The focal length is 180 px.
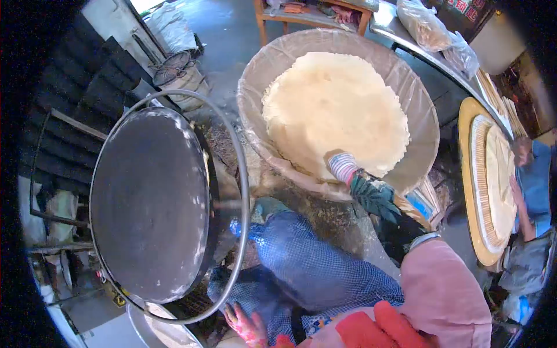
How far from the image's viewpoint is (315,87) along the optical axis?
672 millimetres

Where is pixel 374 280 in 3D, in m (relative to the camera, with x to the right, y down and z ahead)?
(0.193, 0.220, 0.335)

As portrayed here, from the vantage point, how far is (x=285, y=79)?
66.3cm

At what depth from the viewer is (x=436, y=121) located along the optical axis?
1.593 ft

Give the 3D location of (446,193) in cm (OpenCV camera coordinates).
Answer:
(105.1, 5.5, 86.1)

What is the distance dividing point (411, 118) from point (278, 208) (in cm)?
72.8

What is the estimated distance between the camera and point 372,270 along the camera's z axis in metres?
0.361

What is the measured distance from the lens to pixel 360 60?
2.148 ft

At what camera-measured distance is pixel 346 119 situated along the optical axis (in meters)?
0.651

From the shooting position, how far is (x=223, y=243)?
0.569 m

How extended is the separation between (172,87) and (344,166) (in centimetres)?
102.0

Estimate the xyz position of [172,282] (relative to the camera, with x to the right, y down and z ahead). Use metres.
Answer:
(-0.314, 0.259, 0.347)

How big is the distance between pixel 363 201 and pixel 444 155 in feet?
3.616

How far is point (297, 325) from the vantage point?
0.344m

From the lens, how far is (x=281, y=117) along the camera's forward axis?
2.096 ft
